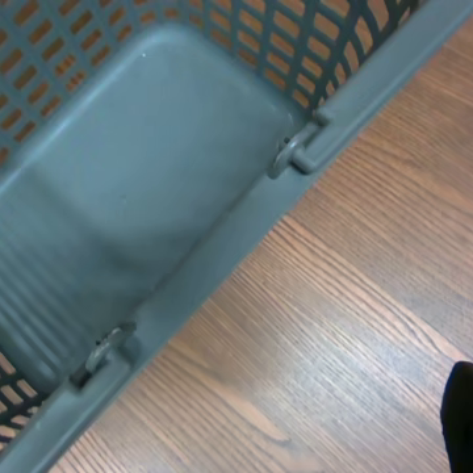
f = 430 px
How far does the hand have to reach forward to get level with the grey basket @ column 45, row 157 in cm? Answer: Approximately 37.0 centimeters
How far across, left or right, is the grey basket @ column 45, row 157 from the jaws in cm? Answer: Left 15.5 centimeters
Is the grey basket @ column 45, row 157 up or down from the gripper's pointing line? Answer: Down
